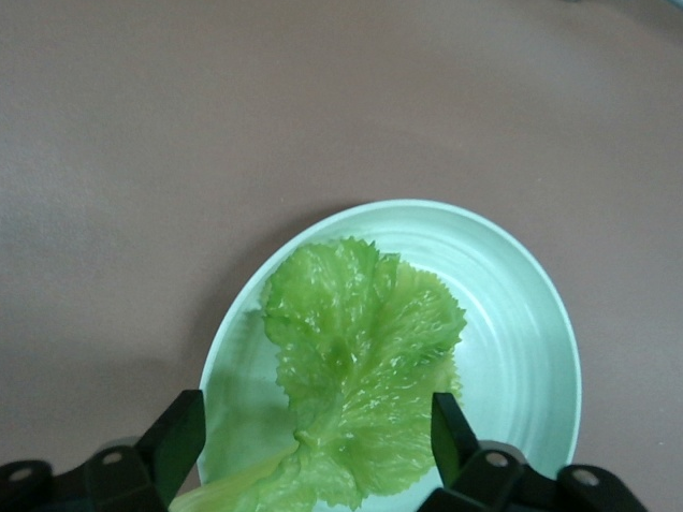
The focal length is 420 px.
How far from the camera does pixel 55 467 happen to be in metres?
0.17

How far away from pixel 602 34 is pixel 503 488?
30.3 cm

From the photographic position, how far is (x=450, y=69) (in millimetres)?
239

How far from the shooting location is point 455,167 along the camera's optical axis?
0.777 feet

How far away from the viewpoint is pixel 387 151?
22.5cm

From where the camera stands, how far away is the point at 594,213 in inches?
10.50

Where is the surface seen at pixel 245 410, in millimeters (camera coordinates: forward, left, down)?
(187, 44, 70)

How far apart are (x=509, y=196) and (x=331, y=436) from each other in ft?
0.55

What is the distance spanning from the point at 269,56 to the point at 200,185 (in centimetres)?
7.4

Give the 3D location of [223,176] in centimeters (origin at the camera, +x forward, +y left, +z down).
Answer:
(19.9, 5.6, -3.8)

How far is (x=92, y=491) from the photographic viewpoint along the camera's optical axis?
96 mm

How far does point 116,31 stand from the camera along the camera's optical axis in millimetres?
188

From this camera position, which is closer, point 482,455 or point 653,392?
point 482,455

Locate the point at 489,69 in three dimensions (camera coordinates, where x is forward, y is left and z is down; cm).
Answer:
(24.7, -8.8, -11.1)

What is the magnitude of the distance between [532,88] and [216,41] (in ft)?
0.61

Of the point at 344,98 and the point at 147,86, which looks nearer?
the point at 147,86

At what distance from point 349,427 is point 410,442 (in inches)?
1.32

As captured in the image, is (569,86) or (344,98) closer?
(344,98)

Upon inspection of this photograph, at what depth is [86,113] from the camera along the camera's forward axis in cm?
18.2

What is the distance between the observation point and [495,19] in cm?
25.0

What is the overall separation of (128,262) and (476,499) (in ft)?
0.54

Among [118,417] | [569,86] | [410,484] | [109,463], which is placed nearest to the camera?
[109,463]

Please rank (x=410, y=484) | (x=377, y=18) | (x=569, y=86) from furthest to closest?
(x=569, y=86)
(x=377, y=18)
(x=410, y=484)
